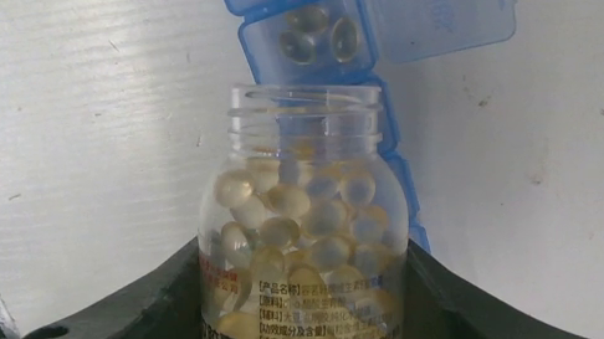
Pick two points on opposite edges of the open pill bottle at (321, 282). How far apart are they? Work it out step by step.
Real size ≈ 4.6 cm
Edges: (203, 282), (403, 282)
Size in the image = 403 − 203 = 200 px
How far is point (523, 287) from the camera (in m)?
0.217
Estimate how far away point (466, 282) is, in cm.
10.2
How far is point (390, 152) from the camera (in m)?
0.166
